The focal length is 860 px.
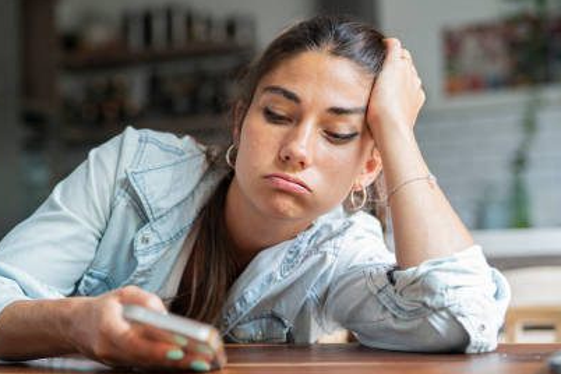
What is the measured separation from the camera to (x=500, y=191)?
4.85 meters

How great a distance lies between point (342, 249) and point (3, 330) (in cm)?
57

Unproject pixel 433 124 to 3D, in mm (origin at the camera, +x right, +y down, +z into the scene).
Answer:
(879, -358, 5007)

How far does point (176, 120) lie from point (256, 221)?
13.7ft

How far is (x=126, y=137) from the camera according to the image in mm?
1411

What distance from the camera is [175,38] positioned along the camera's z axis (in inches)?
217

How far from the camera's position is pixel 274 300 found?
137 centimetres

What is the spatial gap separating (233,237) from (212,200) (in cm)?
7

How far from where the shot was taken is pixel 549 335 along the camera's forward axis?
255cm

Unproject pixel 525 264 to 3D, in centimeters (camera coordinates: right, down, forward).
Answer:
(84, 27, 301)

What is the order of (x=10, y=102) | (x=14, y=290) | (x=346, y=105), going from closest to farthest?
(x=14, y=290), (x=346, y=105), (x=10, y=102)

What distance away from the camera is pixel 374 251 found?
139cm

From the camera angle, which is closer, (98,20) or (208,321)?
(208,321)

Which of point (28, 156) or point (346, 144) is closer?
point (346, 144)

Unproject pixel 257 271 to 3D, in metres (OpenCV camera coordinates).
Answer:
(-0.04, 0.13, 1.36)

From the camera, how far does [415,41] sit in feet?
16.4

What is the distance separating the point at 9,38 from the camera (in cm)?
395

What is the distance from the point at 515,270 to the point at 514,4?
233 centimetres

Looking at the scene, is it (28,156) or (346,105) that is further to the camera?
(28,156)

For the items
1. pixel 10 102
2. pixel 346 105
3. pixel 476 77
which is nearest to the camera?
pixel 346 105

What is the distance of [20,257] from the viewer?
120cm

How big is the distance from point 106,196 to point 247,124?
254 millimetres

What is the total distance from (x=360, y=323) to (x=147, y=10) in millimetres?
4739
